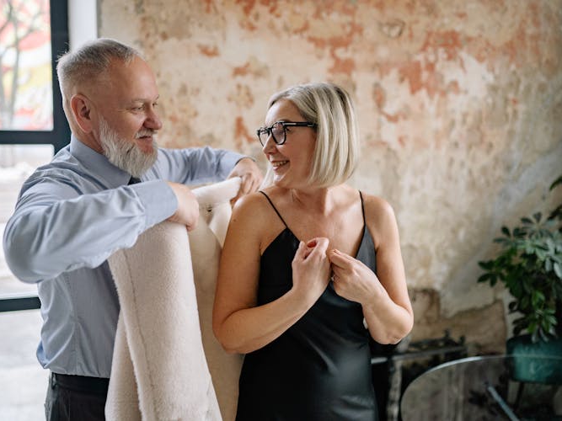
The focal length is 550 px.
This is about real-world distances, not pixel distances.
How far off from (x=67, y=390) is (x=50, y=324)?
18cm

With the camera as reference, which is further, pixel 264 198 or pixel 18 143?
pixel 18 143

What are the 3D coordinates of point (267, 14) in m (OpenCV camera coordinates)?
(-0.06, -0.92, 2.60)

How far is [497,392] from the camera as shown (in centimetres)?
238

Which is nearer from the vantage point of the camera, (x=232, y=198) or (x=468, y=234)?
(x=232, y=198)

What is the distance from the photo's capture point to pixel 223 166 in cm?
203

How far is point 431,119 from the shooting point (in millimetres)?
3052

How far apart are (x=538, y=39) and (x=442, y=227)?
124 cm

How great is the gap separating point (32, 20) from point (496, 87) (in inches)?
96.6

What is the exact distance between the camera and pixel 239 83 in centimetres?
259

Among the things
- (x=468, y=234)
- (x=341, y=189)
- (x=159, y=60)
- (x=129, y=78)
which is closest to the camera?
(x=129, y=78)

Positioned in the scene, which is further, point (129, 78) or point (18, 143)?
point (18, 143)

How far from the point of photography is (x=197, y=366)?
125 centimetres

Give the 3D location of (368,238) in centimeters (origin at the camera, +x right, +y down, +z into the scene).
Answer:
(25, 8, 160)

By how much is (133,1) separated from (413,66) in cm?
146

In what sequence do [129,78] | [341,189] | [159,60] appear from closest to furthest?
[129,78] → [341,189] → [159,60]

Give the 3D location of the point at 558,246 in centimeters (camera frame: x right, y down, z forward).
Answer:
(142, 18, 284)

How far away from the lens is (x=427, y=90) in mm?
3009

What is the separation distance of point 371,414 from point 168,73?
1634 millimetres

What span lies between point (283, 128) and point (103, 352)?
74 cm

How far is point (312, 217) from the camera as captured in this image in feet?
5.20

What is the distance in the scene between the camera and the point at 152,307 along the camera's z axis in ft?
3.85

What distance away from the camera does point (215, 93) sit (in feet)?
8.36
